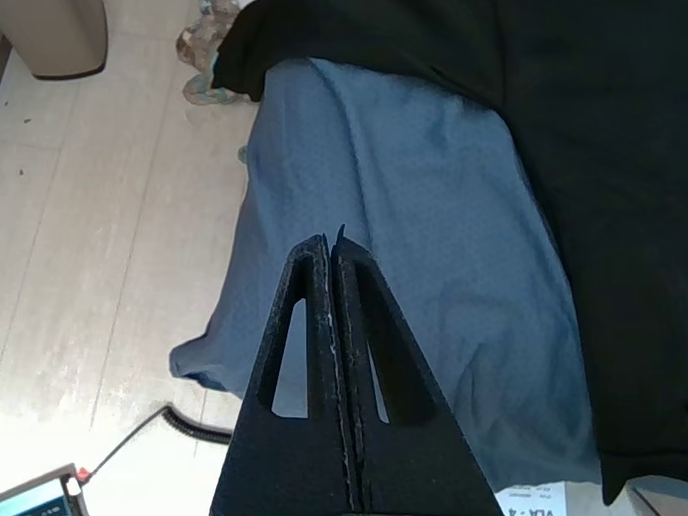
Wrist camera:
<question>Estimate the distance from the camera to the spot at (419, 161).
Options: 20.4 inches | 40.2 inches | 10.4 inches</question>
<answer>20.4 inches</answer>
<question>Estimate the distance from the camera to the spot at (296, 13).
Options: 90.9 inches | 24.0 inches | 46.7 inches | 176.9 inches</question>
<answer>24.0 inches</answer>
<question>Estimate the distance from the camera to the spot at (347, 135).
Options: 20.8 inches | 12.4 inches | 7.3 inches</question>
<answer>20.8 inches</answer>
<question>Estimate the distance from the camera to the spot at (186, 178).
Options: 95.1 inches | 45.7 inches</question>
<answer>45.7 inches</answer>
<question>Estimate the distance from the camera to the spot at (648, 217).
Options: 20.2 inches | 29.8 inches</question>
<answer>20.2 inches</answer>
<question>Estimate the distance from the camera to the spot at (179, 74).
Options: 9.0 inches | 48.3 inches | 27.6 inches | 15.7 inches</question>
<answer>48.3 inches</answer>
